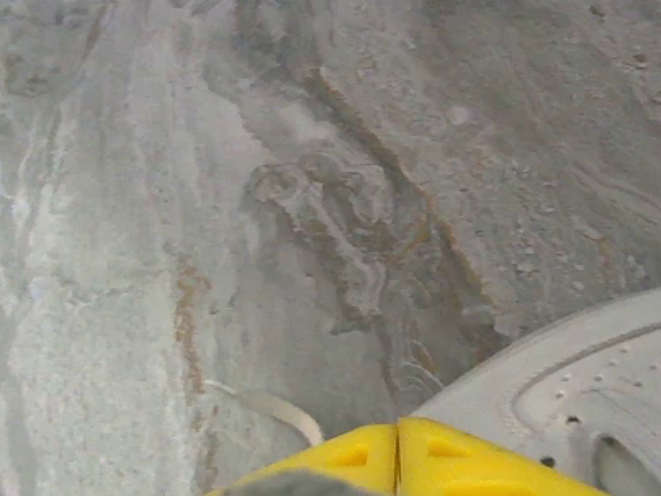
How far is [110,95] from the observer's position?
1.306ft

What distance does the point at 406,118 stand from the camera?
0.308m

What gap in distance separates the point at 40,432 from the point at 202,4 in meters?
0.258

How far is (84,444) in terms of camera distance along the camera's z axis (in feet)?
1.028

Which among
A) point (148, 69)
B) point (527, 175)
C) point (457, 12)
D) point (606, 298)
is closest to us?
point (606, 298)

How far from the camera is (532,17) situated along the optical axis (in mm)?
300

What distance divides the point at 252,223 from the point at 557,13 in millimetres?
181

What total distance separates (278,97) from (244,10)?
7.4 centimetres

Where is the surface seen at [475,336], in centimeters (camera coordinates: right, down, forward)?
(5.9, 3.6, 25.7)

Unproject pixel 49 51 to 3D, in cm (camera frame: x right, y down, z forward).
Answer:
(-18.8, -13.2, 43.9)

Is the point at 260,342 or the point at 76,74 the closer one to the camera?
the point at 260,342

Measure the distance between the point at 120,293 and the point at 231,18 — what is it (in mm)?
173

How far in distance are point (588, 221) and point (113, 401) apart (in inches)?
9.13

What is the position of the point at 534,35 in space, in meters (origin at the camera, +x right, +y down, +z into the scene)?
(0.098, -0.103, 0.296)

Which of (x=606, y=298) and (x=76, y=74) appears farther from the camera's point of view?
(x=76, y=74)

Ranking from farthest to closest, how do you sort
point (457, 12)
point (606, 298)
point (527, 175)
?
1. point (457, 12)
2. point (527, 175)
3. point (606, 298)

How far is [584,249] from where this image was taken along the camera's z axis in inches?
9.90

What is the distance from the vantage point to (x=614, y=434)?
16.5cm

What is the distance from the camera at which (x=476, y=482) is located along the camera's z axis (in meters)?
0.072

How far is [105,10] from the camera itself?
0.432m

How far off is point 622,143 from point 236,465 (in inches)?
8.41

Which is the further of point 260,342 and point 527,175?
point 260,342

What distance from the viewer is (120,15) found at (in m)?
0.425
